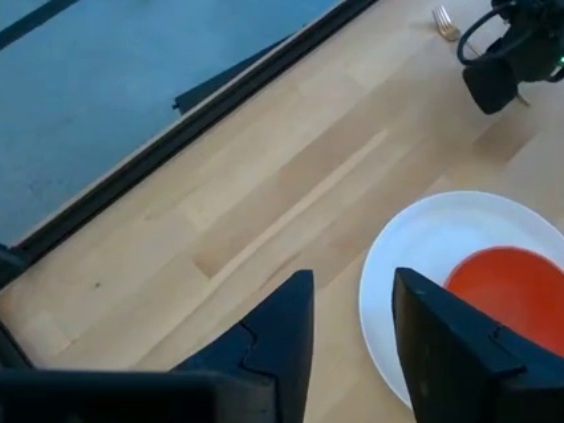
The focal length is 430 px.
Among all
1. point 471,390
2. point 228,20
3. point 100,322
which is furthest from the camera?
point 228,20

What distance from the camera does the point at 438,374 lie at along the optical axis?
0.236 feet

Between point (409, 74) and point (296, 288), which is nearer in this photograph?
point (296, 288)

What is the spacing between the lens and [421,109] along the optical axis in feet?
1.816

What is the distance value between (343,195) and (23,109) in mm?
1354

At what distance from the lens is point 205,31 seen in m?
1.560

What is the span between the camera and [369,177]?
52.0 centimetres

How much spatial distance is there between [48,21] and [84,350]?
5.005ft

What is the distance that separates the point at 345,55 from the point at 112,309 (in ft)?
1.412

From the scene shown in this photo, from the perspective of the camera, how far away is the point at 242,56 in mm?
1523

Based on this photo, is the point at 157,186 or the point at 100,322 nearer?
the point at 100,322

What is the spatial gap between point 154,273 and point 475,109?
45.2 cm

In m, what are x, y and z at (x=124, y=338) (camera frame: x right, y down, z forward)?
(-0.164, 0.133, 0.455)

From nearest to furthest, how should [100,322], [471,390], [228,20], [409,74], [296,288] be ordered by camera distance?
[471,390] < [296,288] < [100,322] < [409,74] < [228,20]

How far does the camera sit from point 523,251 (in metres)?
0.405

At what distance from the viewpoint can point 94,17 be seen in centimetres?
157.9

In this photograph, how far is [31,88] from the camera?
147.9cm

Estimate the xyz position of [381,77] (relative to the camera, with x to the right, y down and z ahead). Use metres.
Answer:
(0.133, -0.179, 0.569)

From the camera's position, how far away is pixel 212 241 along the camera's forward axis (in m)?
0.491

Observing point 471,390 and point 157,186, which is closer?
point 471,390

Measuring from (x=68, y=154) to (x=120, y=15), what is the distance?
57.0 centimetres

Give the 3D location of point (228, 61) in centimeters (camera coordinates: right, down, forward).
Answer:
(-18.4, -52.3, 151.6)

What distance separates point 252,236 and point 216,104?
176 mm
